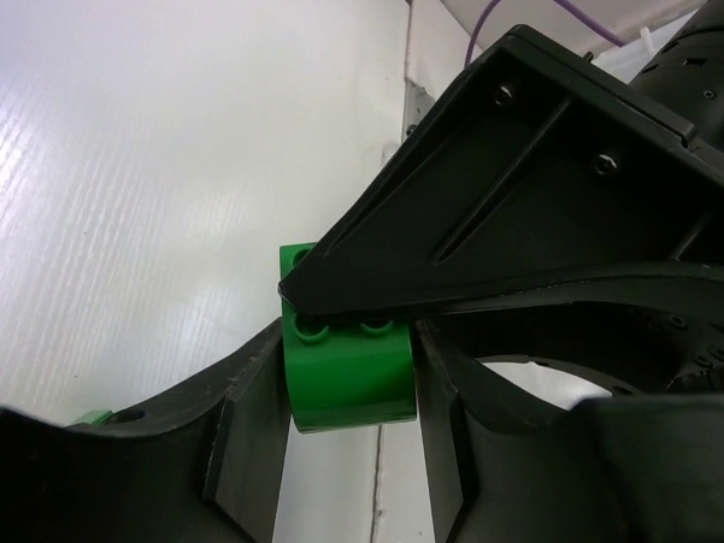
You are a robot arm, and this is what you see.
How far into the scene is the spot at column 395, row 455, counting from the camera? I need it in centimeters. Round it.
Around 43 centimeters.
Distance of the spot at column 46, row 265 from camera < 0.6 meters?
yes
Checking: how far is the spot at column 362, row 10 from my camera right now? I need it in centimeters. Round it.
That's 56 centimeters.
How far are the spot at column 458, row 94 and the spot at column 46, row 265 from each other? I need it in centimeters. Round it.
I'd say 26 centimeters.
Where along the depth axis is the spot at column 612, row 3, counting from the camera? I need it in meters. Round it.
It's 0.67 meters away.
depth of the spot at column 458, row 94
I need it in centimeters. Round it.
It's 11 centimeters away.
